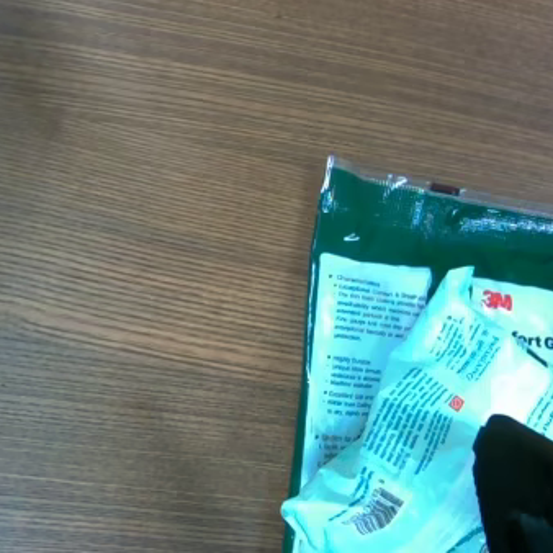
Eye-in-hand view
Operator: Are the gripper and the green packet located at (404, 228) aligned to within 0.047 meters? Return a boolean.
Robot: False
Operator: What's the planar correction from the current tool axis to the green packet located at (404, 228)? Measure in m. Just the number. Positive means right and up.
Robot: (0.093, -0.023)
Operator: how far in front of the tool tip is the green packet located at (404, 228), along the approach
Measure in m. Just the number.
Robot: 0.157
